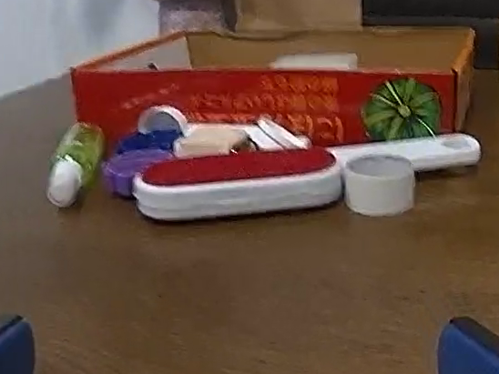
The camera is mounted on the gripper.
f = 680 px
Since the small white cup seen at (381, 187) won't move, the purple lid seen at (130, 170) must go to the right in the image to meet it.
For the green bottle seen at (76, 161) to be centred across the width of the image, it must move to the right.
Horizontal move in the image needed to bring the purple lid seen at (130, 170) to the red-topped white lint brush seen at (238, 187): right.
